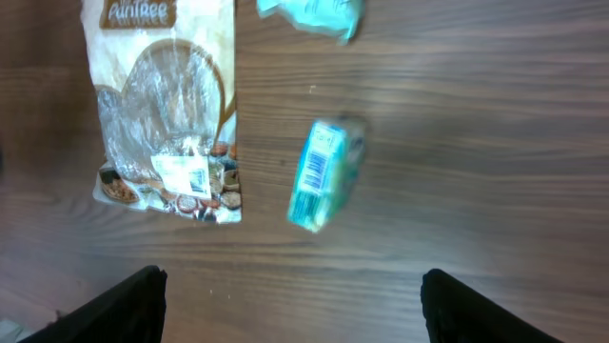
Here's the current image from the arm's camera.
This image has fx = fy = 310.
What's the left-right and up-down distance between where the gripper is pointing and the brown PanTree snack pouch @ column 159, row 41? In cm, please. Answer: left 11.7 centimeters; up 6.3 centimeters
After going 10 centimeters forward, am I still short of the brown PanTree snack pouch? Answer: yep
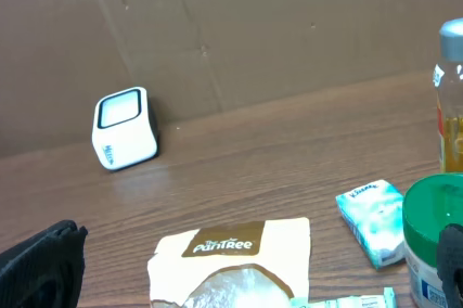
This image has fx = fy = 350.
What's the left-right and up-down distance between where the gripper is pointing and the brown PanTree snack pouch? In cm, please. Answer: left 3.1 centimeters; down 16.3 centimeters
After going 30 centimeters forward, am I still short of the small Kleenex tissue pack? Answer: nope
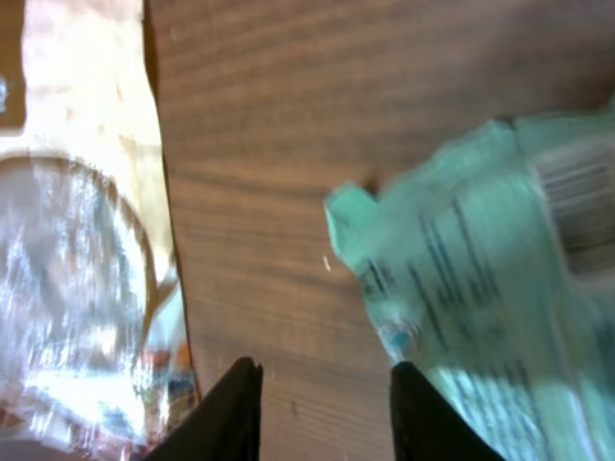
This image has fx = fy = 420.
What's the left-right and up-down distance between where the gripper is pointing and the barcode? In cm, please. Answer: right 4.9 centimeters; up 4.6 centimeters
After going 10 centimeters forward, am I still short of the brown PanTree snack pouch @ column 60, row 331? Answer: nope
